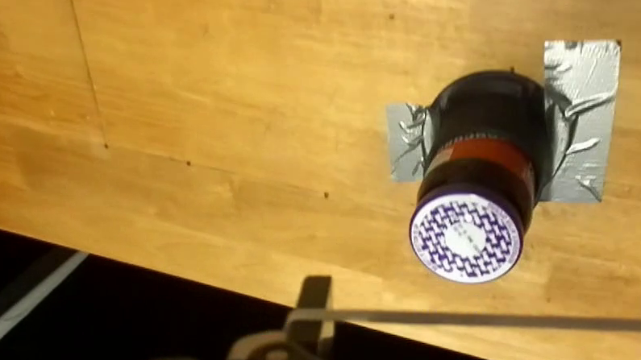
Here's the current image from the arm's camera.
Input: Now determine: point (262,150) or the lid at (467,236), which is farther from the camera?
Output: point (262,150)
Input: Any idea how far point (559,110) is from point (43,126)? [cm] Just the number.
Output: 49
Input: What's nearer the camera in this picture, point (334,208) or point (530,101)?
Output: point (530,101)
Input: the depth at point (72,171)? [cm] Just the number.
Output: 64
Input: Tell me the distance from the viewpoint to point (559,110). [cm] Just the number.
Output: 42
Input: Tell me the distance from the camera to point (634,306). [cm] Just the number.
Output: 47
Input: I'd like the distance from the camera to point (43,126). [cm] Just the number.
Output: 62
